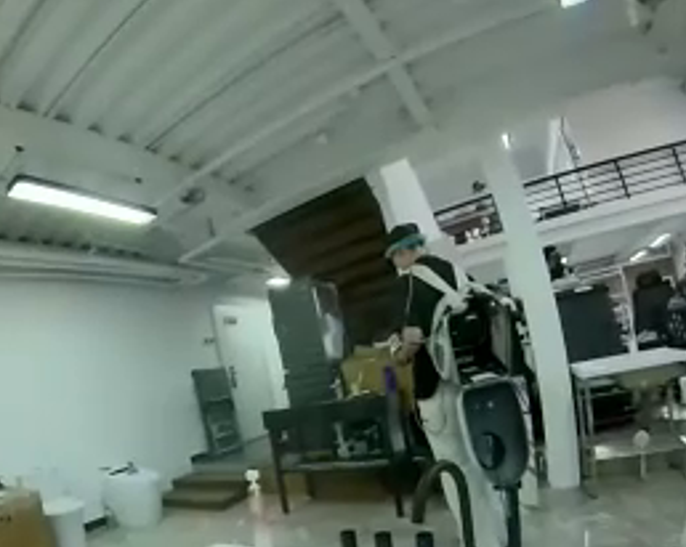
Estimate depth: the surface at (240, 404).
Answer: About 198.7 inches.
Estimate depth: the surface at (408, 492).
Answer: About 112.0 inches.
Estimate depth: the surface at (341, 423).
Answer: About 117.7 inches.
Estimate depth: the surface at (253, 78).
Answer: About 96.2 inches.
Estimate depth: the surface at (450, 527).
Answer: About 86.0 inches.
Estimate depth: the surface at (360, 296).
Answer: About 178.8 inches.
